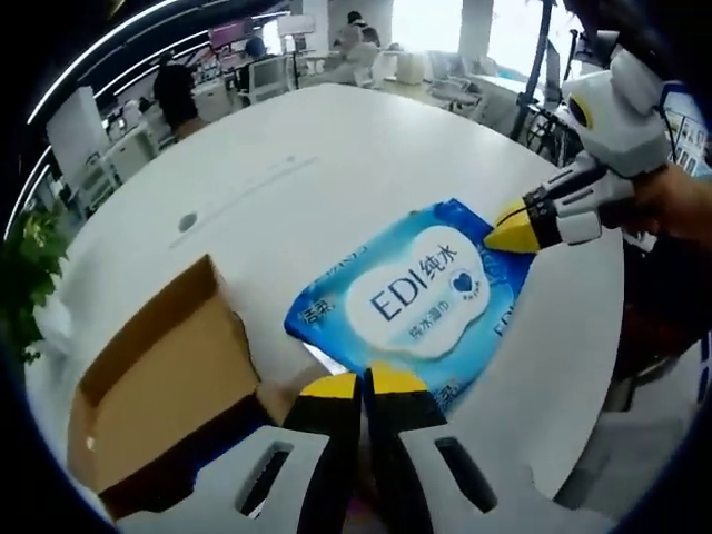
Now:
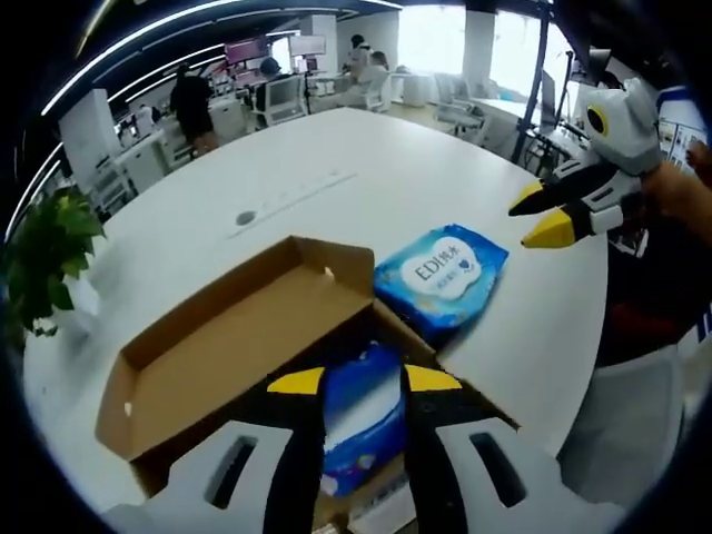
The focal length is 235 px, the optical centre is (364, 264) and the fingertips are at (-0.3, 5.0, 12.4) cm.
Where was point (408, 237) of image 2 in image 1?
[375, 228]
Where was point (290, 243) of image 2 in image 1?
[206, 264]
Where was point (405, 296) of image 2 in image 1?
[344, 351]
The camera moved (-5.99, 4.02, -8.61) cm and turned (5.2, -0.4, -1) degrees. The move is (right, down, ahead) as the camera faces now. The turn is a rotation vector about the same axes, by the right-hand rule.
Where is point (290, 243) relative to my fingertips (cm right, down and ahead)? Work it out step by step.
Same point in image 1: (206, 264)
Lens distortion: too large to triangulate
Depth ≈ 28.4 cm
Right of the camera ≈ -9.3 cm
Down from the camera ≈ -2.7 cm
Offset = (right, down, depth) − fingertips = (-9.3, -2.7, 28.4) − (-0.3, 5.0, 12.4) = (-9.0, -7.7, 16.0) cm
Would the fingertips close on that exact spot? no
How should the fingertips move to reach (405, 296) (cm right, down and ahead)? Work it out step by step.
Same point in image 1: (344, 351)
Lens distortion: small
With the camera's turn undone = (344, 351) rotated by (-5.2, 0.4, 1) degrees = (343, 376)
Disparity in y = 376 − 296 = 80 px
Pixels from centre = 376 − 264 = 112 px
Depth = (focal length × move down − pixels from centre × move ahead) / disparity = (235 × 4.02 − 112 × (-8.61)) / 80 = (944.7 − (-964.32)) / 80 = 1909.02 / 80 = 23.9 cm
Right of the camera = (x − centre x) × depth / focal length = (405 − 364) × 23.9 / 235 = 4.2 cm
Down from the camera = (y − centre y) × depth / focal length = (296 − 264) × 23.9 / 235 = 3.3 cm
Offset = (right, down, depth) − fingertips = (4.2, 3.3, 23.9) − (-0.3, 5.0, 12.4) = (4.5, -1.7, 11.5) cm
Would the fingertips close on that exact spot? no
